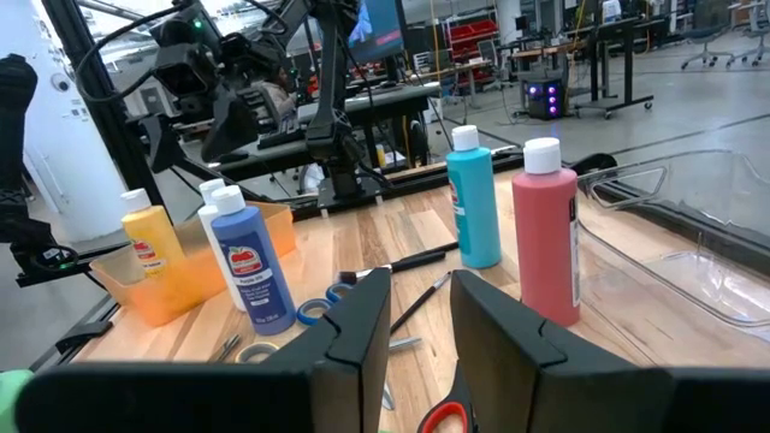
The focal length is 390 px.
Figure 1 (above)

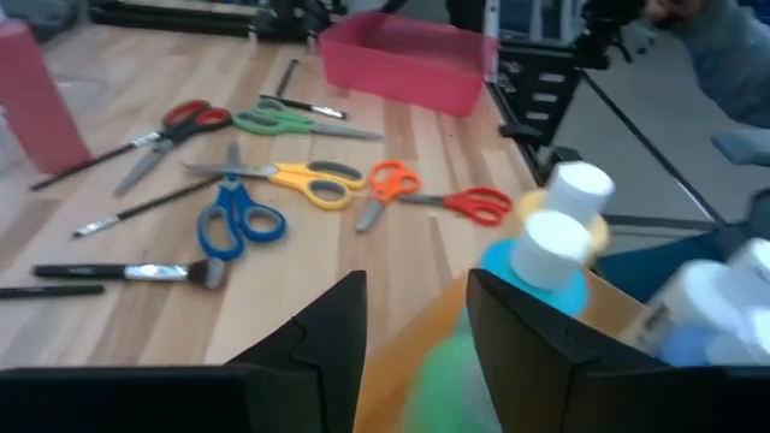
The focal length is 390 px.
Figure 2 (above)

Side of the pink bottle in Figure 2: left.
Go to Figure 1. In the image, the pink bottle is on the right.
